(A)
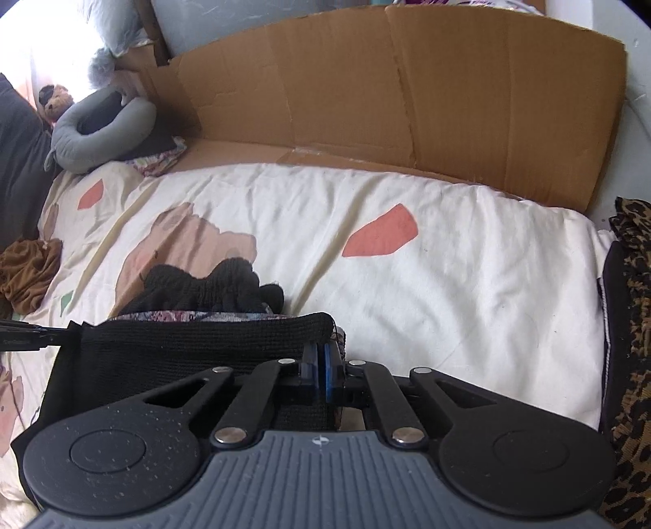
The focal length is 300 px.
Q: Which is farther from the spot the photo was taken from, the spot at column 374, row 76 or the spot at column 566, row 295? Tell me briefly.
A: The spot at column 374, row 76 sits farther back.
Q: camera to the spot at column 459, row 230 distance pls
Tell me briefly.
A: It's 10.3 inches away.
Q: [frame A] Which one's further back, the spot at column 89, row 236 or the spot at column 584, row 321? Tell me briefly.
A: I'd go with the spot at column 89, row 236.
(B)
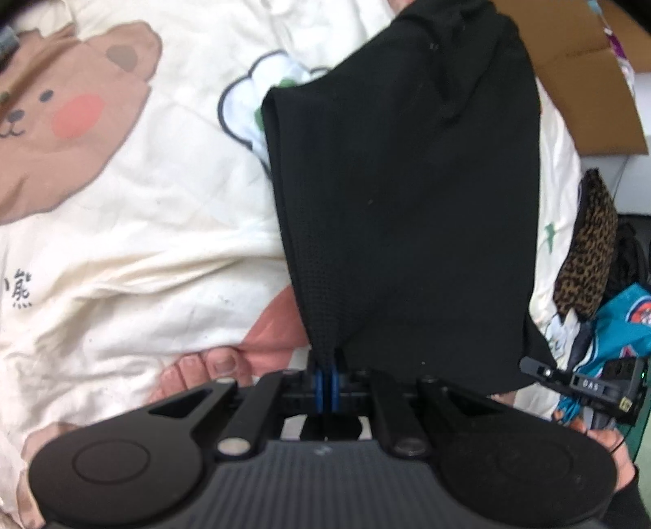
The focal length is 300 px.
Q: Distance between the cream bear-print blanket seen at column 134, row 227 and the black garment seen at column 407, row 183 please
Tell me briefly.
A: I get 7.1 inches.
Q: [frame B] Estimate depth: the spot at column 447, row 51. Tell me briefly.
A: 8.0 inches, roughly.
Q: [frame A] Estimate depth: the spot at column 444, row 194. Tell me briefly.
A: Close to 11.5 inches.
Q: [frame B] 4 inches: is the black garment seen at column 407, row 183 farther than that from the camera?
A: yes
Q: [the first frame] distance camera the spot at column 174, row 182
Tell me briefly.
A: Somewhere near 17.5 inches.
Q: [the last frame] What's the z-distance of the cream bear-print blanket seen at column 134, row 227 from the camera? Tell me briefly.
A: Looks like 5.5 inches.
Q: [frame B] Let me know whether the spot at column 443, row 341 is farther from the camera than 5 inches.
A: yes
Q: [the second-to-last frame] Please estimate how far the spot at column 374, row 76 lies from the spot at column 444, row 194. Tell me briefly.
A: Roughly 6.4 inches.
